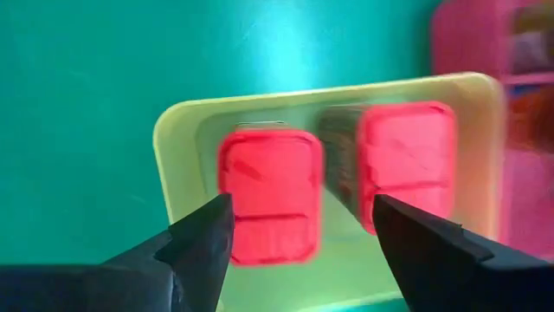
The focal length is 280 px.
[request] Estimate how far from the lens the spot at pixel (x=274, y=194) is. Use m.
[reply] Its depth is about 0.128 m.
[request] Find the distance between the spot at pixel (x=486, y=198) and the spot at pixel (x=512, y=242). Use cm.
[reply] That's roughly 4.9 cm.
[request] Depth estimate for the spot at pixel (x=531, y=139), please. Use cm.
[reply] The depth is 16.5 cm.
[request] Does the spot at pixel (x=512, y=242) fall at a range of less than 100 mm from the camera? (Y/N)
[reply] N
